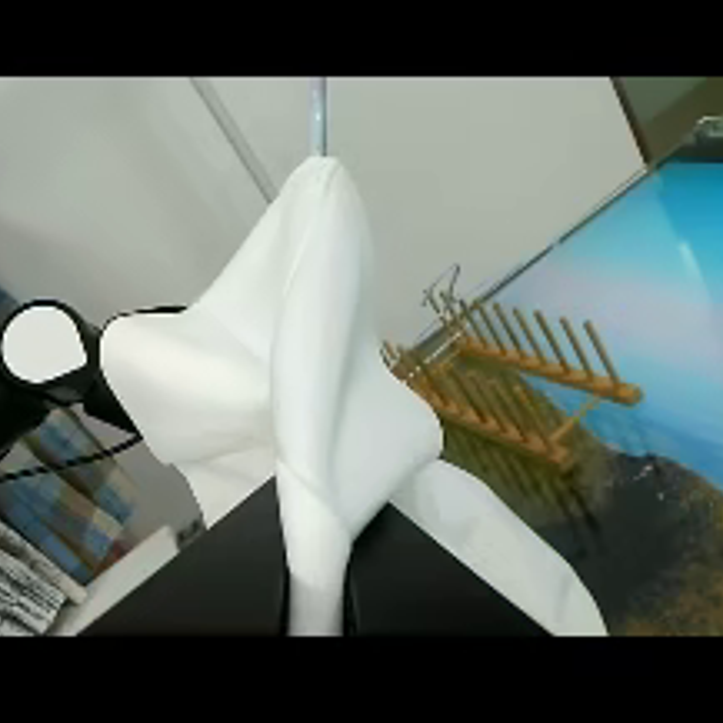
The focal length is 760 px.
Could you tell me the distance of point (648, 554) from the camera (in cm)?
68.3

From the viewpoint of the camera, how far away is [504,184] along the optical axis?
130.6 cm

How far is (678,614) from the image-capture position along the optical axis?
61.4 cm

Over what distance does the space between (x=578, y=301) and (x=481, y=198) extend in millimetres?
270

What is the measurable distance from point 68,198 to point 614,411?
2.539 feet

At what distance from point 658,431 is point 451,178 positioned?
60.7 cm

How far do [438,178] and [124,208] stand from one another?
0.497 metres

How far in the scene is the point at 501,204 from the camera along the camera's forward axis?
1316 mm

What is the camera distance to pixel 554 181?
1340mm

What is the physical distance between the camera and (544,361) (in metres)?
1.040

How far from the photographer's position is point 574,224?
1371 millimetres

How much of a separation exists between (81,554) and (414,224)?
0.756 m

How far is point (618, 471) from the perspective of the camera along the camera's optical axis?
2.597 feet

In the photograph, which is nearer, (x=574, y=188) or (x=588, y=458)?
(x=588, y=458)

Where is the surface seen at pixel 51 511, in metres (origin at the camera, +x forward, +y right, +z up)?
(1.157, -0.484, -0.234)

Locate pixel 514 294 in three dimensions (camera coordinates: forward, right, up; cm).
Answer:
(126.8, 24.8, 10.8)

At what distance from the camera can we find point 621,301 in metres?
1.073

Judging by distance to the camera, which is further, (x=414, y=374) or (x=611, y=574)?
(x=414, y=374)

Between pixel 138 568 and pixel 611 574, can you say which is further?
pixel 138 568

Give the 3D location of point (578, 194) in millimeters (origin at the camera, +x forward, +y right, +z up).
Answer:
(1366, 373, 287)

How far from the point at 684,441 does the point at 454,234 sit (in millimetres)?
620
